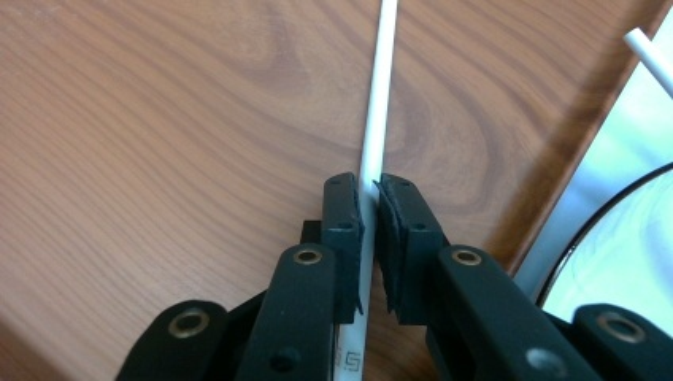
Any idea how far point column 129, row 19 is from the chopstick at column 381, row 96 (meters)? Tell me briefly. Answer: It comes to 0.095 m.
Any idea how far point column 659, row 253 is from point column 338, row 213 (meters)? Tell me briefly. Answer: It comes to 0.107 m.
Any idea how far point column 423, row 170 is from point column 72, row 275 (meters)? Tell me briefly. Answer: It comes to 0.115 m.
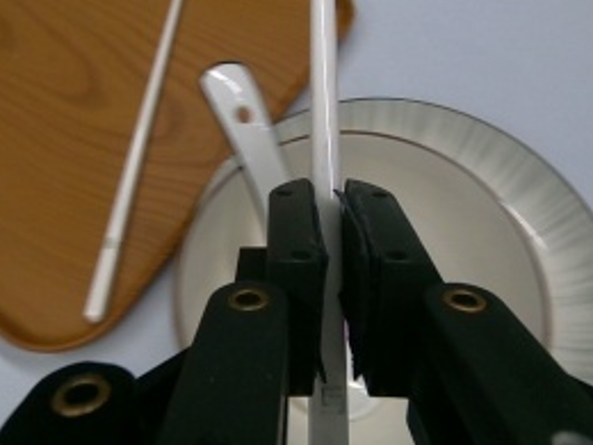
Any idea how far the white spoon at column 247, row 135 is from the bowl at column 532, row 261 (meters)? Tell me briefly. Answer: It comes to 0.101 m.
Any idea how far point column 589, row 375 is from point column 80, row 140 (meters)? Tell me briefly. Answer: It comes to 0.255 m.
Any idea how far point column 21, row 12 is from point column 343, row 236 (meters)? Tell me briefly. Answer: It comes to 0.298 m.
